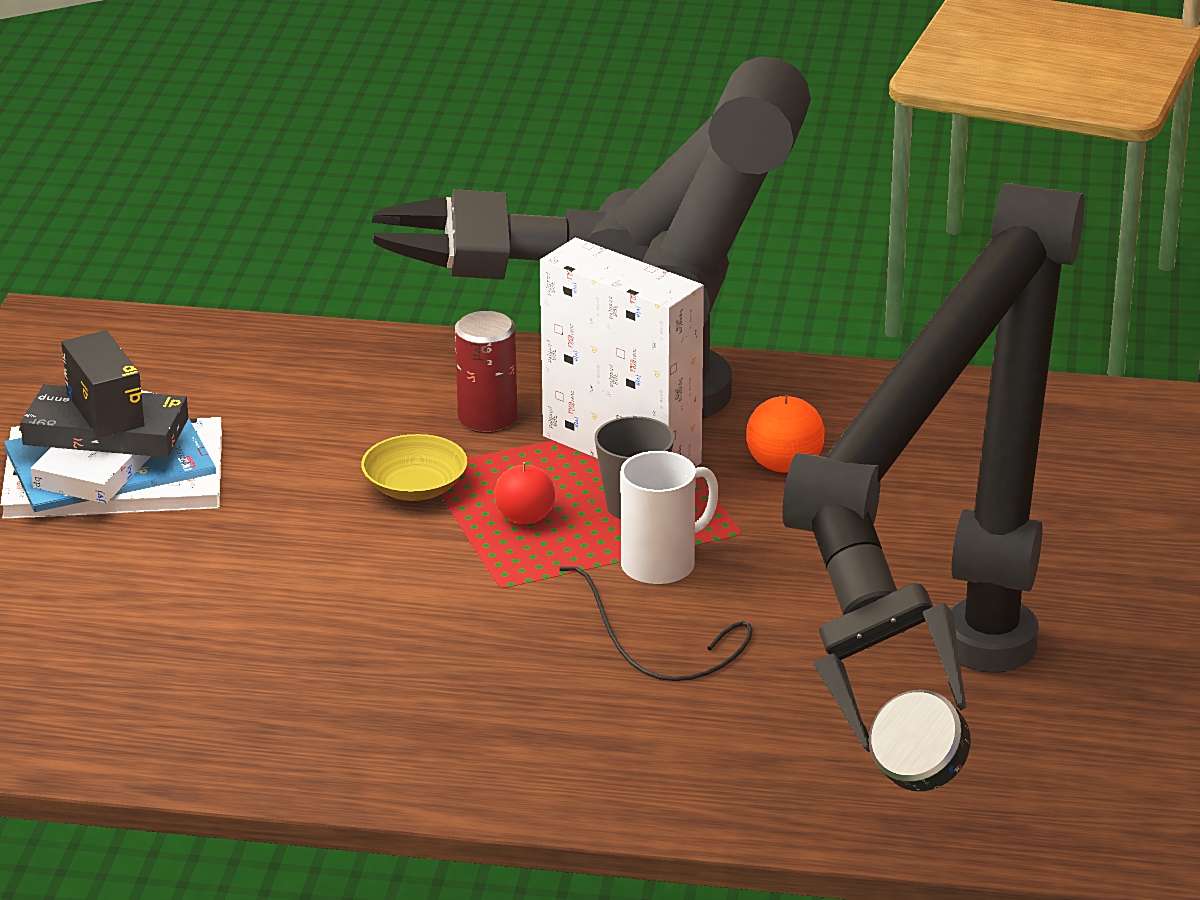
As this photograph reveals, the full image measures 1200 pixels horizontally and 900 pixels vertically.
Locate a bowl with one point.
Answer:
(414, 466)

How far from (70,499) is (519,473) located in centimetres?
47.7

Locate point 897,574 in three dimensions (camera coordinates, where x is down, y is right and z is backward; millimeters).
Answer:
(128, 307, -3398)

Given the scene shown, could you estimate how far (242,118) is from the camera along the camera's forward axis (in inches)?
244.46

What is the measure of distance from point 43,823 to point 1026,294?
1.857 meters

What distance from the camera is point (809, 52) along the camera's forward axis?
643.5 cm

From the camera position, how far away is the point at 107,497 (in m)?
3.468

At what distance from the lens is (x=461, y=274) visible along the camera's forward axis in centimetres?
367.8

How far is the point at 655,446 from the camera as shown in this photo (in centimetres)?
349.8

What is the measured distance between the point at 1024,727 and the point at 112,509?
39.49 inches

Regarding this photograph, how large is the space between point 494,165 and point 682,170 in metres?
2.509

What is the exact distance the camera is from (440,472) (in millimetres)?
3555

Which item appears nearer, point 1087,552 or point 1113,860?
point 1113,860

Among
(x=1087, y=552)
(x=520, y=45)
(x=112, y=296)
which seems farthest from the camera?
(x=520, y=45)

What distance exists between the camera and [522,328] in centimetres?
554.2

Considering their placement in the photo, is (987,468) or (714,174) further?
(714,174)

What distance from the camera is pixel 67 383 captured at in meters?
3.536

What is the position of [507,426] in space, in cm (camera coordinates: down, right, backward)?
(-2.6, -10.2, -363.5)

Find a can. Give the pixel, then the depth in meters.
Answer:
(919, 740), 2.868 meters
